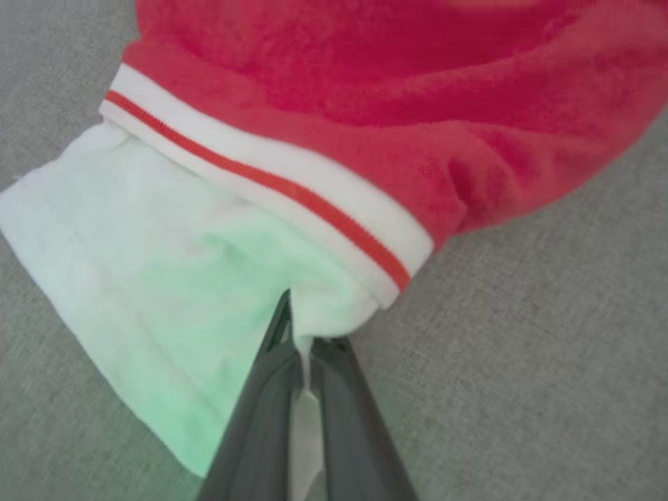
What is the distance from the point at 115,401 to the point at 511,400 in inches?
5.00

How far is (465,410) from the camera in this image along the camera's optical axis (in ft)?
0.339

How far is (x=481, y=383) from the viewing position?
104 millimetres

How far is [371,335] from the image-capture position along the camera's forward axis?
4.21 inches

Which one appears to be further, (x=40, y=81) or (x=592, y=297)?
(x=40, y=81)

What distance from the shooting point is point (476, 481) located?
10.1 cm

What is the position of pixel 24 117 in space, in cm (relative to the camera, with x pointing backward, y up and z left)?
(-14.4, 6.2, 14.4)

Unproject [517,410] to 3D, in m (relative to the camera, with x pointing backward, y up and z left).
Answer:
(-0.103, -0.047, -0.053)

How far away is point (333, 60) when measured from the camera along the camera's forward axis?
4.39 inches

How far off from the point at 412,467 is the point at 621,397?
0.065 m

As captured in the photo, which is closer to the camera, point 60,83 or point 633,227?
point 633,227

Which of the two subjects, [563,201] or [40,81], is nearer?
[563,201]

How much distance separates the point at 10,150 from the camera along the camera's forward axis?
141mm

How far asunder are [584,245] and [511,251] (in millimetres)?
23

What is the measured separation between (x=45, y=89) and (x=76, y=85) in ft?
0.063

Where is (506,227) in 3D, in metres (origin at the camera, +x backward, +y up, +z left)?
(-0.110, 0.007, -0.054)

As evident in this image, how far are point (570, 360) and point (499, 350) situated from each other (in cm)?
2.1

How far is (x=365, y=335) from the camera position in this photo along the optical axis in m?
0.107

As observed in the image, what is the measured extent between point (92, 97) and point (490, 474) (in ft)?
0.665

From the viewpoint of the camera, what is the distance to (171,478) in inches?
4.19

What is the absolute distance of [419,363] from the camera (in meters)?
0.106
